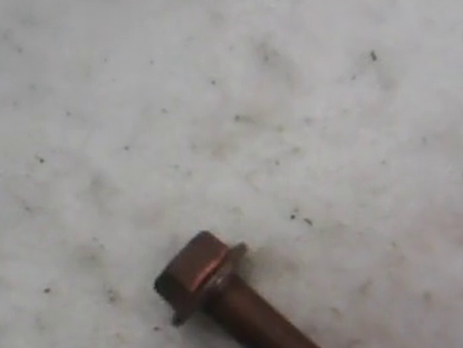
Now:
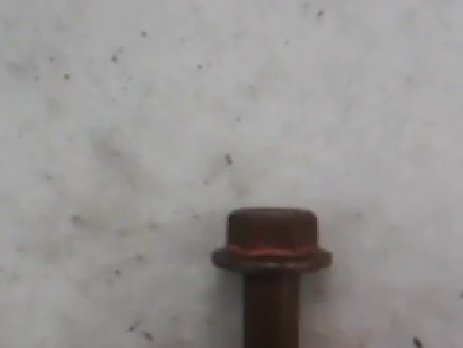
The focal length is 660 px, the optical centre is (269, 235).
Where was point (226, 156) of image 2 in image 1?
[371, 52]
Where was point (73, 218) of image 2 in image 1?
[236, 117]
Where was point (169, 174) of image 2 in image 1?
[320, 71]
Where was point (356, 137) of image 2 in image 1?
out of view
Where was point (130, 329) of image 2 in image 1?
[290, 215]
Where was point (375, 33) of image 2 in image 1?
out of view
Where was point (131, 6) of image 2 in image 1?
out of view
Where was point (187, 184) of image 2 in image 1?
[336, 80]
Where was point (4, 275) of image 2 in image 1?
[178, 171]
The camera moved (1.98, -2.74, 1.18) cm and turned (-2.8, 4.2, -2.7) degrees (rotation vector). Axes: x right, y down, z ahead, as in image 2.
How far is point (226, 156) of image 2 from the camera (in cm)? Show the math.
Match in image 1: (371, 52)
Lens distortion: small
With the camera's turn undone = (371, 52) rotated by (2.8, -4.2, 2.7) degrees = (332, 23)
Shift in y = 23 - 156 = -133 px
Pixels from centre = 23 - 235 = -212 px
Depth = (focal length * move down - pixels from centre * move ahead) / shift = (660 * (-2.74) - (-212) * 1.18) / (-133) = (-1808.4 - (-250.16)) / (-133) = -1558.24 / (-133) = 11.7 cm
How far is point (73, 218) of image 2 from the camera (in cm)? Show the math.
Match in image 1: (236, 117)
Lens distortion: small
With the camera's turn undone = (236, 117) rotated by (2.8, -4.2, 2.7) degrees = (193, 80)
Shift in y = 80 - 218 = -138 px
Pixels from centre = 80 - 235 = -155 px
Depth = (focal length * move down - pixels from centre * move ahead) / shift = (660 * (-2.74) - (-155) * 1.18) / (-138) = (-1808.4 - (-182.9)) / (-138) = -1625.5 / (-138) = 11.8 cm
